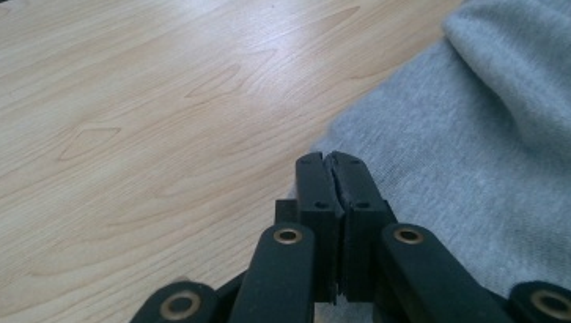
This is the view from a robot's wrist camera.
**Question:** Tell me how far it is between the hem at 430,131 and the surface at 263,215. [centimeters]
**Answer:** 8.6

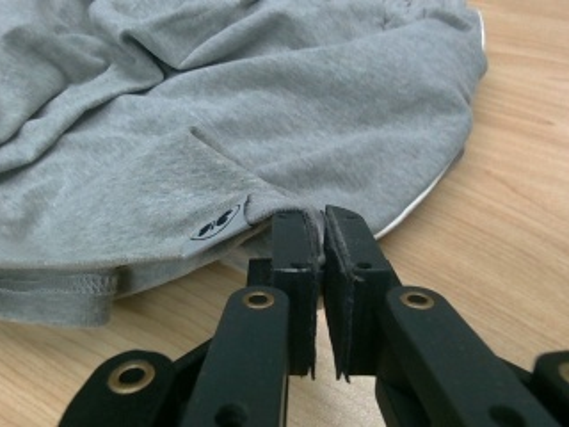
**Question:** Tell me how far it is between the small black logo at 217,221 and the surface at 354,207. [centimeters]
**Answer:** 6.7

